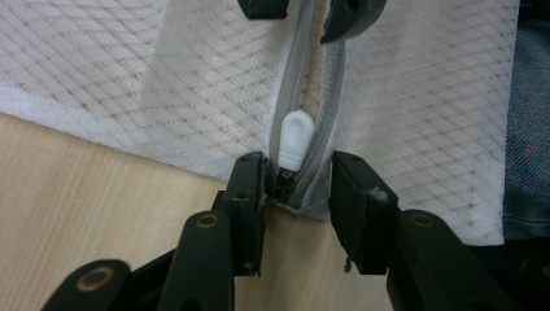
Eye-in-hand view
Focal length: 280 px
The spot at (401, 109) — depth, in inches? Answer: 5.1 inches.
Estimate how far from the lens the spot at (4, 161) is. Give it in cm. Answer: 11.5 centimeters.
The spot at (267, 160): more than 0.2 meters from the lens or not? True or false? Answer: False.
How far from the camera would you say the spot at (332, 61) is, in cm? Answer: 12.9 centimeters.
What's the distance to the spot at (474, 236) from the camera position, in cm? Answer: 11.9 centimeters.
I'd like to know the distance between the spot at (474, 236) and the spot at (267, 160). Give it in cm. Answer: 9.5 centimeters.
